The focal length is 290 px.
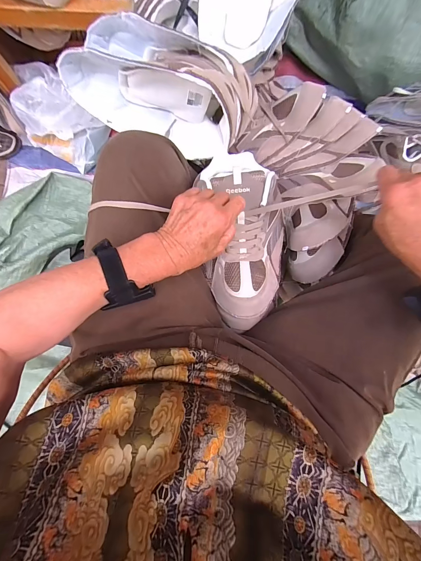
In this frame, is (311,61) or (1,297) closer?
(1,297)

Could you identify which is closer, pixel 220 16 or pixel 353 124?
pixel 353 124

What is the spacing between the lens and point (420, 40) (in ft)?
2.100

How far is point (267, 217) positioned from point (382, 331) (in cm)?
21.8

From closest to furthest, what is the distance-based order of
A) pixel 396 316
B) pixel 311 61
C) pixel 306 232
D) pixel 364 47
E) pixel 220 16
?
pixel 396 316, pixel 306 232, pixel 220 16, pixel 364 47, pixel 311 61

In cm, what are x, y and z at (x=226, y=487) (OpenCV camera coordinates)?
(1.1, 15.1, 20.7)

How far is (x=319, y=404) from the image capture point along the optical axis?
34.8 cm

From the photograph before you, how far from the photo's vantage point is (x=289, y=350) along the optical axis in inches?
15.71

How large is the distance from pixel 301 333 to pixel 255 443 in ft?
0.688

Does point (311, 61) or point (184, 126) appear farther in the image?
point (311, 61)

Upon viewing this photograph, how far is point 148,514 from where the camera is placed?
176 millimetres

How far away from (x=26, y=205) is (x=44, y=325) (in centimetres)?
65.9

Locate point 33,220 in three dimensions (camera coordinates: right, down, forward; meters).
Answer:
(-0.488, -0.165, 0.788)

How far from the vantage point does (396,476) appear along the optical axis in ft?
2.311

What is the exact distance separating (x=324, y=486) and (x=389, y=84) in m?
0.885

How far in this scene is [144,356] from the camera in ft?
1.077

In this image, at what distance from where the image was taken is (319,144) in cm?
47.4

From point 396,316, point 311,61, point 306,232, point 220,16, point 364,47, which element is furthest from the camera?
point 311,61

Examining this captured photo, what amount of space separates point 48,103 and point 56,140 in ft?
0.366

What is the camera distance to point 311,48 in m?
0.763

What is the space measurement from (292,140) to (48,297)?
0.440 meters

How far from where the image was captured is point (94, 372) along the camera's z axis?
1.109ft

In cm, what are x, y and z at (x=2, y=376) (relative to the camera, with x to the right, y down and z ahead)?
(-18.3, 8.5, 25.1)
